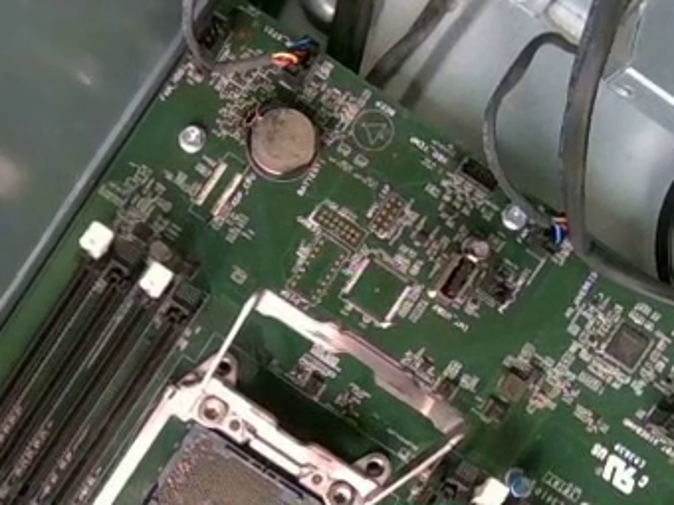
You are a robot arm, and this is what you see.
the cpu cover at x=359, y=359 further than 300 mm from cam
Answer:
no
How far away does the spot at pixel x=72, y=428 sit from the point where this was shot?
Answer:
The spot at pixel x=72, y=428 appears at a camera distance of 232 mm.
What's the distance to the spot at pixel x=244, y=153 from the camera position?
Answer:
Along the camera's viewing axis, the spot at pixel x=244, y=153 is 241 mm out.
